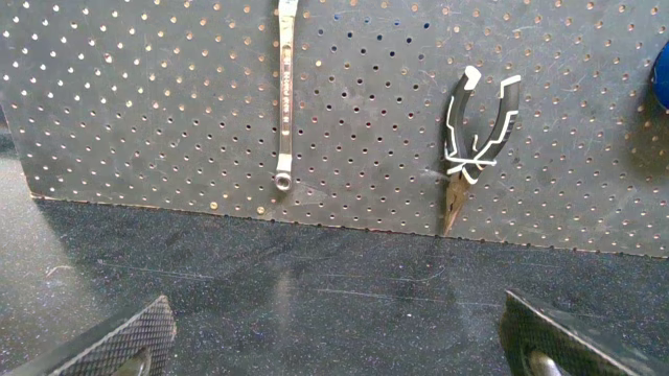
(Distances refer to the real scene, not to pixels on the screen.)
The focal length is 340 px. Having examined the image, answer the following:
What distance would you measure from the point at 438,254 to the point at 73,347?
330mm

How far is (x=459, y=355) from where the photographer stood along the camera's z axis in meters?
0.25

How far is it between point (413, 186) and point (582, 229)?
191 millimetres

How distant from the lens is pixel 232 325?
0.26 metres

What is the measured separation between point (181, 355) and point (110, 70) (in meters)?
0.27

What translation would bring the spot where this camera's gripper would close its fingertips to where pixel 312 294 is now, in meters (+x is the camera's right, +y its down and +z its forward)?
(-0.013, 0.056, 0.199)

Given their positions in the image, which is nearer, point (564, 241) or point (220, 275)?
point (220, 275)

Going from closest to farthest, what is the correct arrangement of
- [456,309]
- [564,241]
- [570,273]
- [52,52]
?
[456,309] < [52,52] < [570,273] < [564,241]

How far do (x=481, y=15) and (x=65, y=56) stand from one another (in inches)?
14.93

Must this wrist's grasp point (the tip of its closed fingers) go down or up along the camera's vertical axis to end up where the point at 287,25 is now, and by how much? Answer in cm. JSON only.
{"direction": "up", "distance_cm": 17.3}

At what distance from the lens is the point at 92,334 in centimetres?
7.4

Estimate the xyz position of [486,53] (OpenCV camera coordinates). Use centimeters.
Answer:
(14.0, -11.9, 29.5)

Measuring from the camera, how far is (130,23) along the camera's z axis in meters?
0.30

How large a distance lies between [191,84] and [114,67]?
74 mm

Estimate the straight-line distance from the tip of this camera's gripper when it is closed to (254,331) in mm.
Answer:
187

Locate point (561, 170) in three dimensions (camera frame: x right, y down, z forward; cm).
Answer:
(23.5, -1.8, 33.6)

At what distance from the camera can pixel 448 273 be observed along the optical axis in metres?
0.33

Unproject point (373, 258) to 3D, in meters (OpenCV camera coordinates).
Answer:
(0.047, 0.070, 0.340)

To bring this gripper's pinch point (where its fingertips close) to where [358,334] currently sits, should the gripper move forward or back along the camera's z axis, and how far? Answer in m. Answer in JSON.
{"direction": "forward", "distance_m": 0.166}

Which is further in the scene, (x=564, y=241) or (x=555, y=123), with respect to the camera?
(x=564, y=241)

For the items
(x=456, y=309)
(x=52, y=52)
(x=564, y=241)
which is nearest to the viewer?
(x=456, y=309)

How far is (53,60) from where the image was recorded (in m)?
0.32

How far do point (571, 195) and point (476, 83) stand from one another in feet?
0.55

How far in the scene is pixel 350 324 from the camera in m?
0.27

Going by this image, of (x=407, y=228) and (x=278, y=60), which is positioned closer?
(x=278, y=60)

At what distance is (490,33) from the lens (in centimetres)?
28.8

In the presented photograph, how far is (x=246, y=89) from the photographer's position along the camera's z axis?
1.051 ft
